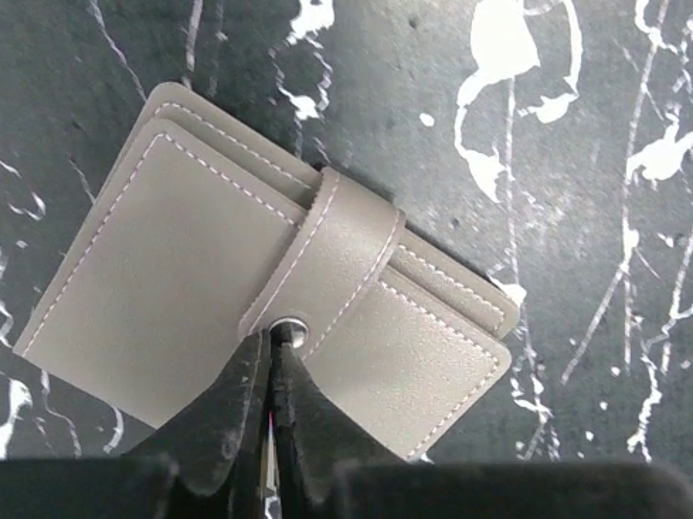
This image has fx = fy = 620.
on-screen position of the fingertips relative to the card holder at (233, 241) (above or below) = below
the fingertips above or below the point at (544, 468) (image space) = above
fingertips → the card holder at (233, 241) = 28 millimeters
